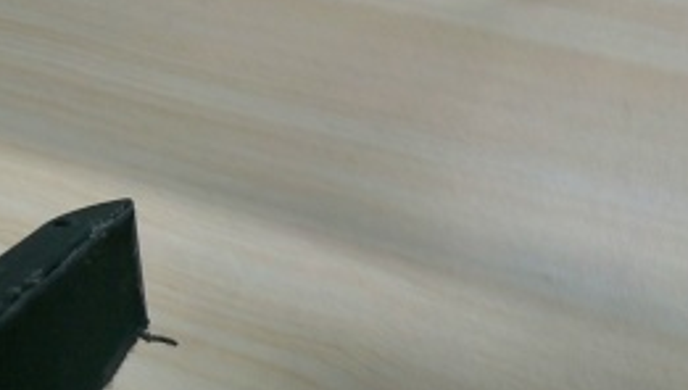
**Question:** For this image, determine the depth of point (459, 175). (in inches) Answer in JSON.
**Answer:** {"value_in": 6.0}

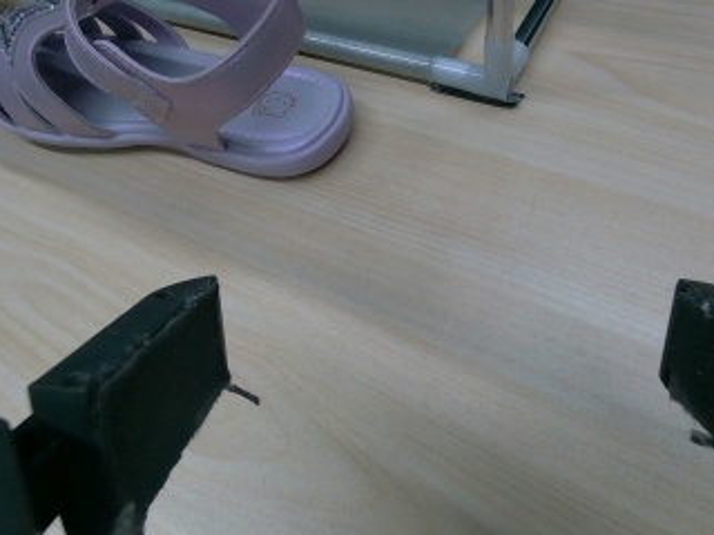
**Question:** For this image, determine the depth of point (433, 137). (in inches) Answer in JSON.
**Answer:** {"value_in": 7.7}

